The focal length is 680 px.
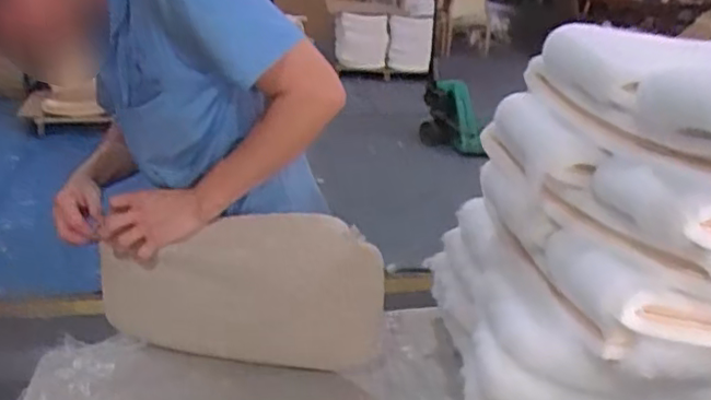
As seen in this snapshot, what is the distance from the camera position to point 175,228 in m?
1.011

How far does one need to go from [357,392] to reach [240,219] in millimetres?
315

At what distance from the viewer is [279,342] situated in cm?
103.2

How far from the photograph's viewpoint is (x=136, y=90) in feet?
3.232

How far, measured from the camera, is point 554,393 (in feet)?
2.582

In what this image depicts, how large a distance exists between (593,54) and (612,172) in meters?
0.236

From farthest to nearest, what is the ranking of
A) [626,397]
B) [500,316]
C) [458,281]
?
[458,281]
[500,316]
[626,397]

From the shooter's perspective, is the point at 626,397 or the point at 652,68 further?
the point at 652,68

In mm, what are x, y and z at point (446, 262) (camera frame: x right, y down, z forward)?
(151, 104, 1119)

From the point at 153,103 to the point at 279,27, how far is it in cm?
22.1

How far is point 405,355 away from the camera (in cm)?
109.8

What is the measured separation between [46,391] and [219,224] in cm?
33.5

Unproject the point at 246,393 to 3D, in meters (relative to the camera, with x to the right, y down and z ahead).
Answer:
(-0.159, 0.284, 0.993)

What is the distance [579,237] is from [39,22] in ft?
2.478

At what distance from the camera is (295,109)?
96.2 cm

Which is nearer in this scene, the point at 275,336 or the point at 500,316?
the point at 500,316

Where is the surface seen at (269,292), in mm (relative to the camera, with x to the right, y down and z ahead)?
(-125, 135, 992)

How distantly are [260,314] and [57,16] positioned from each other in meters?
0.503

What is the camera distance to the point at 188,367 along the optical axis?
1041 millimetres

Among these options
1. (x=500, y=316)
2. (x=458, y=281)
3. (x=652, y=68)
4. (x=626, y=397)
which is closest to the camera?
(x=626, y=397)

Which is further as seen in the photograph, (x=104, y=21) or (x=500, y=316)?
(x=104, y=21)

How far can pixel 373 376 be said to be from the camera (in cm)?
104.7

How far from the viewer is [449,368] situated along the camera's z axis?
106.8 cm
